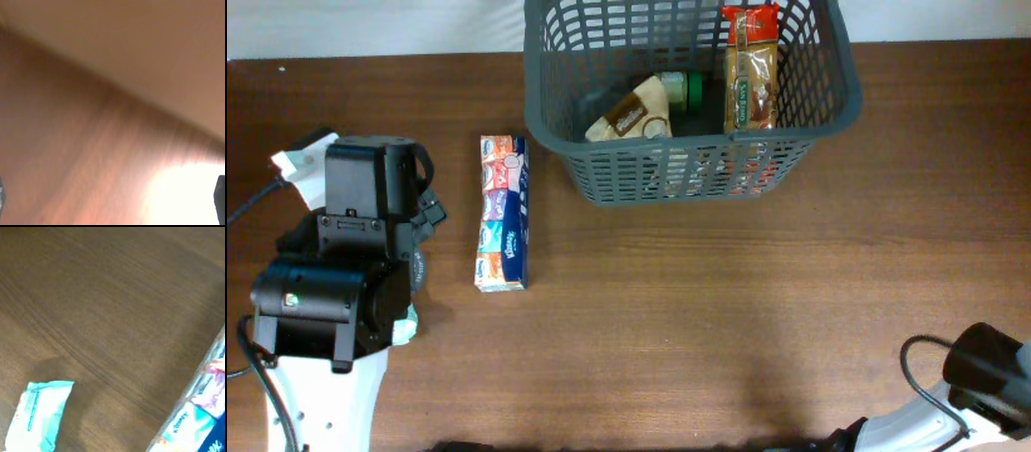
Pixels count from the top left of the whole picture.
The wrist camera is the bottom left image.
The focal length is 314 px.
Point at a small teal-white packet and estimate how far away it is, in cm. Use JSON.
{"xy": [38, 429], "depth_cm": 38.6}
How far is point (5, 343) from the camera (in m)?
0.482
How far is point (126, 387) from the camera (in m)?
0.442
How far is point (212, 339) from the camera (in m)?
0.461
